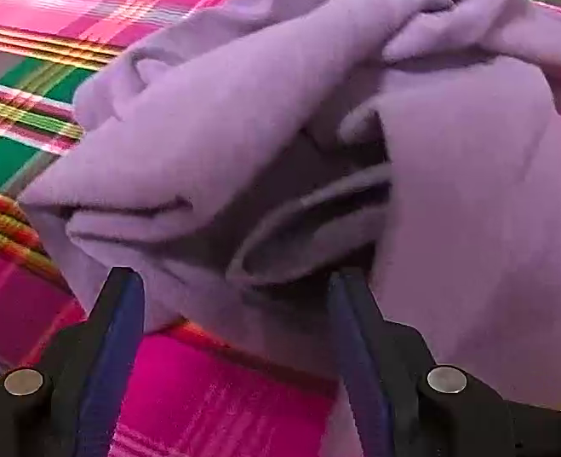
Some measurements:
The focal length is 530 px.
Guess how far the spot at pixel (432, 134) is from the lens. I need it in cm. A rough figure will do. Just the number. 15
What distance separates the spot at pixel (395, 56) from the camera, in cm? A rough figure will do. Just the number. 19
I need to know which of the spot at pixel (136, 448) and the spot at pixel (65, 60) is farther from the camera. spot at pixel (65, 60)
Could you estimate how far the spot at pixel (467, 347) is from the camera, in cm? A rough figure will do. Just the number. 17
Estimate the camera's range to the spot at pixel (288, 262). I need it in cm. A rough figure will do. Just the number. 17
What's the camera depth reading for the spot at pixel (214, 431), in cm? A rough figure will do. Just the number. 16
